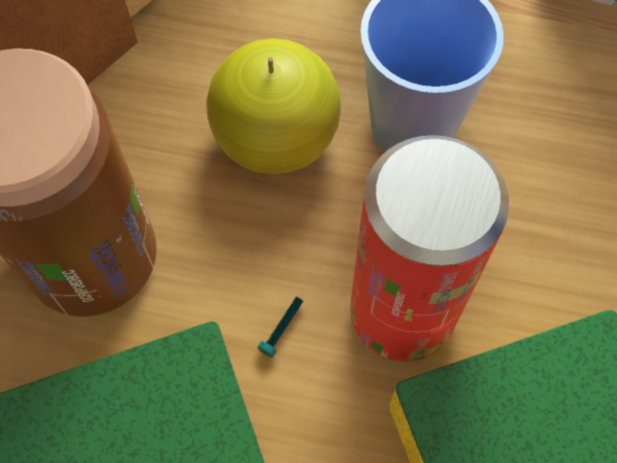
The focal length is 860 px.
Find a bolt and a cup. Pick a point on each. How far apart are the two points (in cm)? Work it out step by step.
Bolt: at (280, 329), depth ≈ 42.5 cm
Cup: at (429, 59), depth ≈ 46.2 cm
Offset across the image ≈ 16.1 cm
Depth offset = 46.2 − 42.5 = 3.7 cm
Straight-line distance = √(offset across the image² + depth offset²) = √(16.1² + 3.7²) = 16.5 cm
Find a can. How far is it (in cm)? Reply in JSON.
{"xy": [423, 243], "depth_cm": 30.5}
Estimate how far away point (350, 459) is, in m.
0.406
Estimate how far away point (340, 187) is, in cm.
46.5
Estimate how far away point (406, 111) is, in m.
0.414
